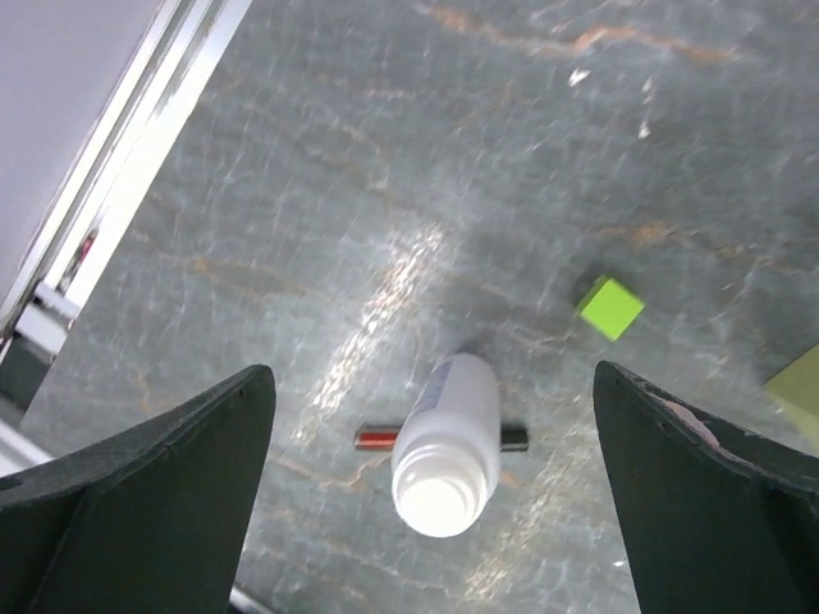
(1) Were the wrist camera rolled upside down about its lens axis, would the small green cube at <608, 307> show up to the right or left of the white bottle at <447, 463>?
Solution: Left.
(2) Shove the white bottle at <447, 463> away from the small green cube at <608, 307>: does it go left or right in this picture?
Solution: Left.
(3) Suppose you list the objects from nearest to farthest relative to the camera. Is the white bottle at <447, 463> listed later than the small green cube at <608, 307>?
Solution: No.
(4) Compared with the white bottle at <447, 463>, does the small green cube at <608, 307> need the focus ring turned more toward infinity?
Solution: Yes.
